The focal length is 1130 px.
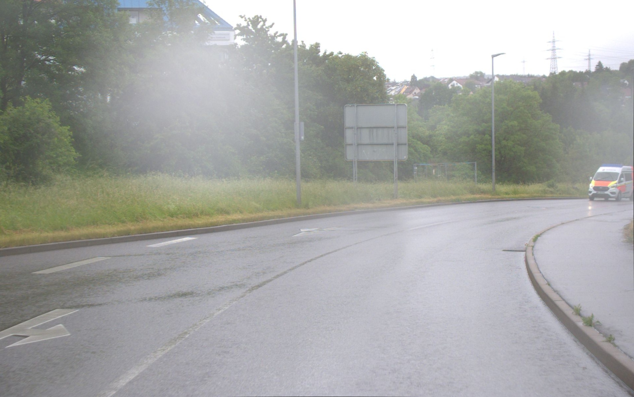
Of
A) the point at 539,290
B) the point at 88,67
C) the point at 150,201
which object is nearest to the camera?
the point at 539,290

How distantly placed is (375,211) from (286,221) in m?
10.2

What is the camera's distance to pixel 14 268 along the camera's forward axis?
17079 millimetres

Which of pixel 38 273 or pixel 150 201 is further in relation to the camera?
pixel 150 201

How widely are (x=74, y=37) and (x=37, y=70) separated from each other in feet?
8.84

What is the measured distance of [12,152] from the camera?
35.8 m

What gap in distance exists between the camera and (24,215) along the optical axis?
22.1m

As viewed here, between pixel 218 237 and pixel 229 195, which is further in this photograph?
pixel 229 195

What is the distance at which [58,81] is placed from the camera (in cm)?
5014

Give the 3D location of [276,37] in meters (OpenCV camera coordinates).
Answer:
(-2.45, -9.99, 72.82)

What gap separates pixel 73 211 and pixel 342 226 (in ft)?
30.7

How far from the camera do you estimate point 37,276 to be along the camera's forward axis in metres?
16.1

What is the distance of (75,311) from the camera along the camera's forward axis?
12.4 m

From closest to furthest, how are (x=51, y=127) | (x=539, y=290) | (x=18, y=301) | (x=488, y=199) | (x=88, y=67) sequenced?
(x=18, y=301) < (x=539, y=290) < (x=51, y=127) < (x=88, y=67) < (x=488, y=199)

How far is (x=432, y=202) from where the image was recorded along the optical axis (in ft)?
166

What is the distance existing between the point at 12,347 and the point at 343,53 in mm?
69668

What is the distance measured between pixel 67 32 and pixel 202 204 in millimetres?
21883

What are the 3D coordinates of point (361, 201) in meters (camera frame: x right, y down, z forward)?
(1.83, 0.29, 44.57)

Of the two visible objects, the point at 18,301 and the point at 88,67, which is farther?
the point at 88,67

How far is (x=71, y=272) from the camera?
1689cm

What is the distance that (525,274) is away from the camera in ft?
61.1

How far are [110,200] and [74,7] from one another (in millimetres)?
24217

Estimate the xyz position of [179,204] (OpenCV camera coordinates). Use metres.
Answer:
(-3.50, 0.25, 29.33)
